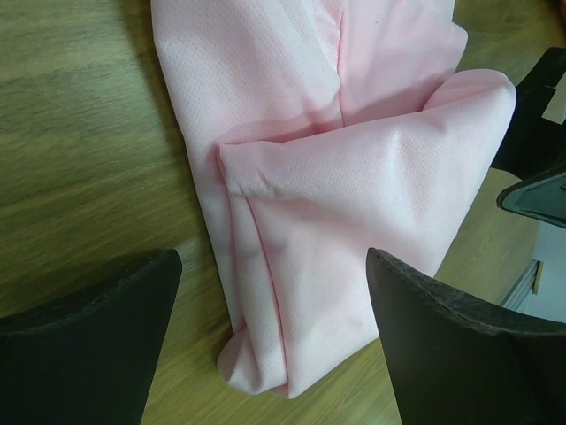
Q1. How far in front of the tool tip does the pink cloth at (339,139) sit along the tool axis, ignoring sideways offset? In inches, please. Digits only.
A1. 1.5

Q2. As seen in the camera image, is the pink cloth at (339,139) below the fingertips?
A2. no

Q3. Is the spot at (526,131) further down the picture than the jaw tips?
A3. no

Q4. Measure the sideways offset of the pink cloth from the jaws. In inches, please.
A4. right: 1.1

